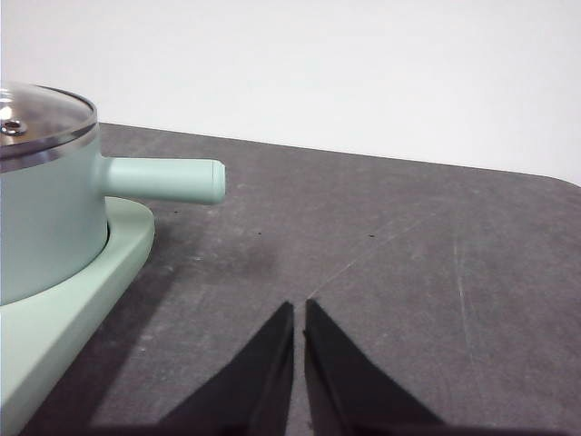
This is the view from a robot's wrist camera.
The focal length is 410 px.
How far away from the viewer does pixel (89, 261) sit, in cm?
27.6 cm
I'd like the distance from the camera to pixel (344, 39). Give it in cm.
64.7 cm
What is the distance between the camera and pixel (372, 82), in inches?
26.5 in
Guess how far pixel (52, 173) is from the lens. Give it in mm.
228 mm
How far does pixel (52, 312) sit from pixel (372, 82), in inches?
22.9 in
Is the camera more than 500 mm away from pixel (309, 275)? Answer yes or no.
No
